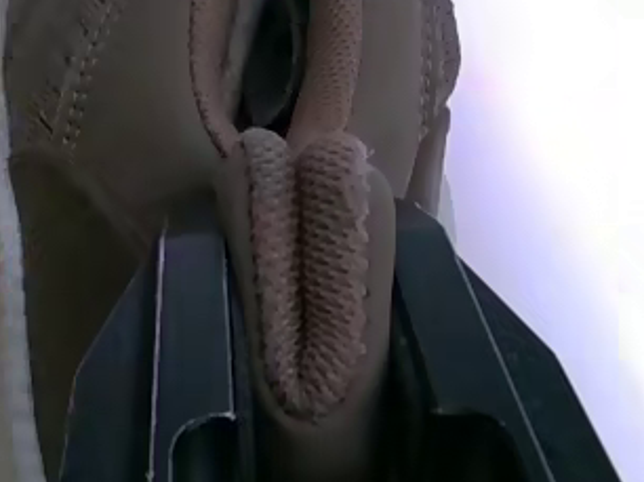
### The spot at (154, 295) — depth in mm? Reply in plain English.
I'd say 70 mm.

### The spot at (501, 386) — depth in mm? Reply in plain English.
I'd say 67 mm.

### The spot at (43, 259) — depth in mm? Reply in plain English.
I'd say 108 mm.

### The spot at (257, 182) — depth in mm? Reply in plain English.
I'd say 76 mm.

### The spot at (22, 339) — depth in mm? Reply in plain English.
I'd say 113 mm.

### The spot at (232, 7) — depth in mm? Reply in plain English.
I'd say 103 mm.

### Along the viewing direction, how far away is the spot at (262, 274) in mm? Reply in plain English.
It's roughly 72 mm from the lens.

